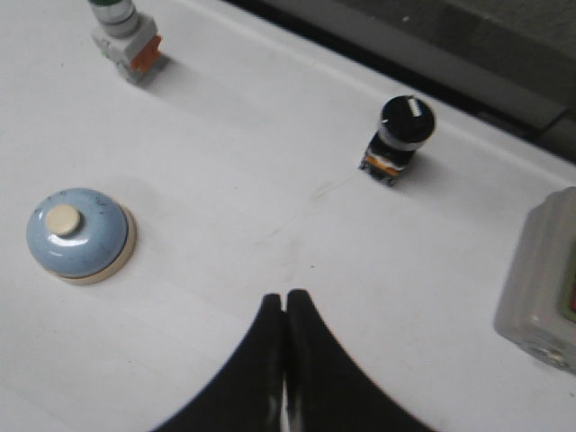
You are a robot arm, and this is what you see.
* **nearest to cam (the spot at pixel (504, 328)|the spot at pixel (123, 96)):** The spot at pixel (504, 328)
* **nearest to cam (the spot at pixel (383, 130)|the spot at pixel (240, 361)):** The spot at pixel (240, 361)
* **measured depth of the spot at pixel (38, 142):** 32 cm
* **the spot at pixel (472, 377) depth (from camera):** 28 cm
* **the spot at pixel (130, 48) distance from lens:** 31 cm
